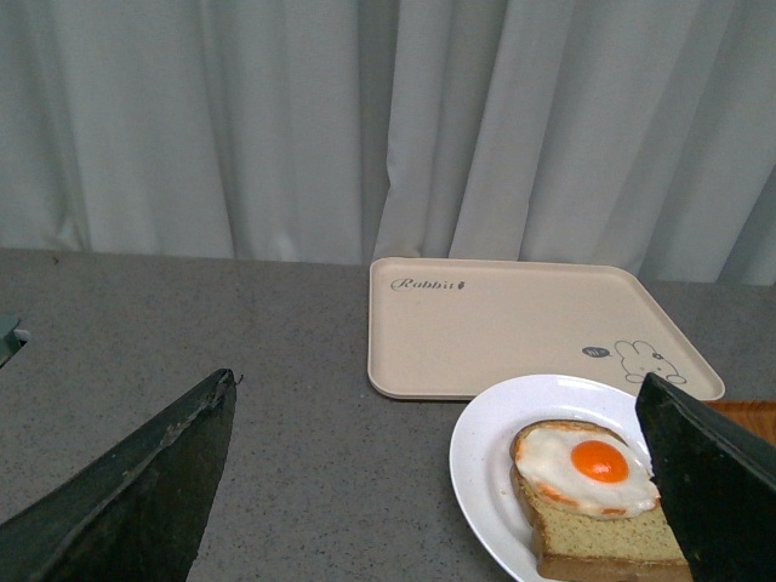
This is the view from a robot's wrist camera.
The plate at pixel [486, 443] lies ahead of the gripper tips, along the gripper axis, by 8.5 in.
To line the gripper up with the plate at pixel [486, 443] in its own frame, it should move 2.9 in right and 9.7 in down.
